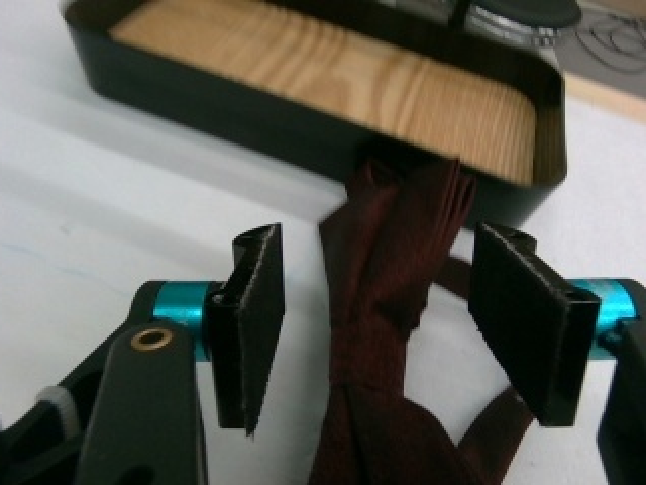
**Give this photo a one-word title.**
Grasping

**Is the tray seen at (309, 122) set back farther from the camera than the soft dark red cloth seen at (390, 334)? Reply YES or NO.**
YES

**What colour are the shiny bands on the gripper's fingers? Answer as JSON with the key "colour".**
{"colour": "teal"}

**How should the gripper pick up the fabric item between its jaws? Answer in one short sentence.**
Close the jaws gently around the bunched fabric and lift slowly so it doesn't slip or snag.

